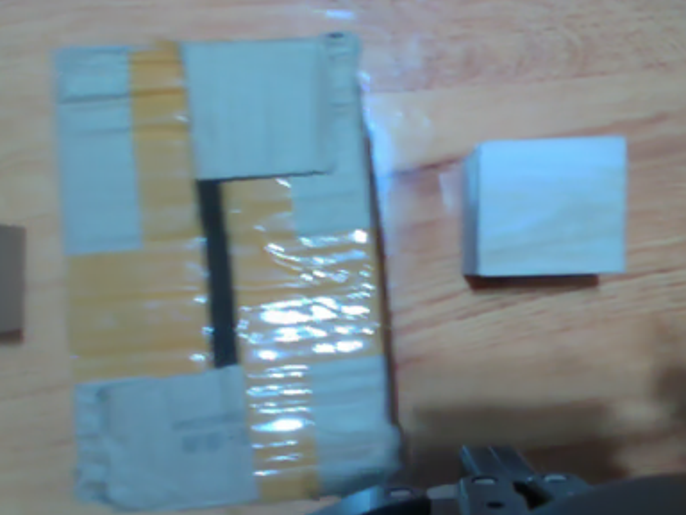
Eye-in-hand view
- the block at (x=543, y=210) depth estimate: 33.7cm
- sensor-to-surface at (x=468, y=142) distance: 39.8cm
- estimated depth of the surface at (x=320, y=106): 28.7cm
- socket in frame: no
